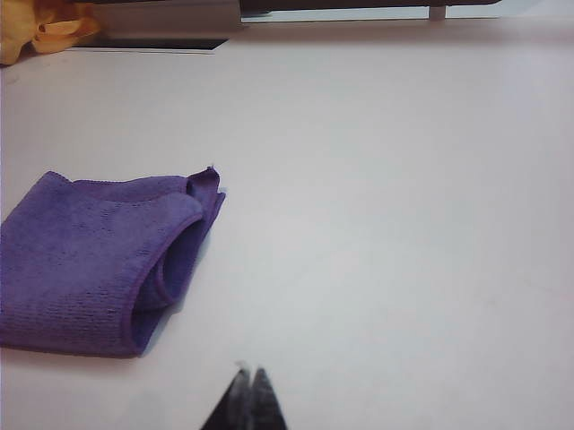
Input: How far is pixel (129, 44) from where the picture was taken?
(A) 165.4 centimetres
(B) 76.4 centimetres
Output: B
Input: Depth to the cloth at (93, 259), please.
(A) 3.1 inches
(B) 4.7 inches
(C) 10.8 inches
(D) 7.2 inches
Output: C
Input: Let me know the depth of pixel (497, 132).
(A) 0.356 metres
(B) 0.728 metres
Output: A
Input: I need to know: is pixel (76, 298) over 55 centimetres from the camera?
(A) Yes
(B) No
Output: B
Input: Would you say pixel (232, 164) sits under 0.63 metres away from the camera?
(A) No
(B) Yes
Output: B
